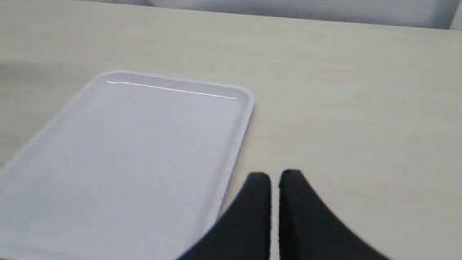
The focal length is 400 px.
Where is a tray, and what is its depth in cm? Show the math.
Location: (113, 190)
Edge pixels: (17, 153), (223, 194)
Apparent size = √((223 − 17)² + (194 − 153)²) = 210 px
Physical size ≈ 19.8 cm
Depth = focal length × physical size / apparent size = 400 × 19.8 / 210 = 37.7 cm
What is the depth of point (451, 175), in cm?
39.8
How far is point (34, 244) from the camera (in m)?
0.310
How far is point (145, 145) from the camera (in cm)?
40.6
